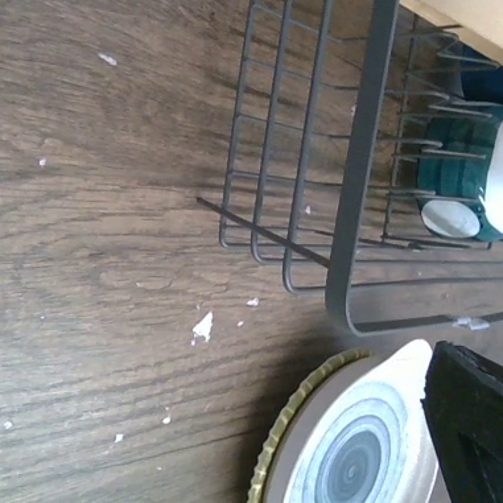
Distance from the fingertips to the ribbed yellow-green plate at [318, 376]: 29.0 centimetres.
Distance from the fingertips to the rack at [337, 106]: 30.6 centimetres.
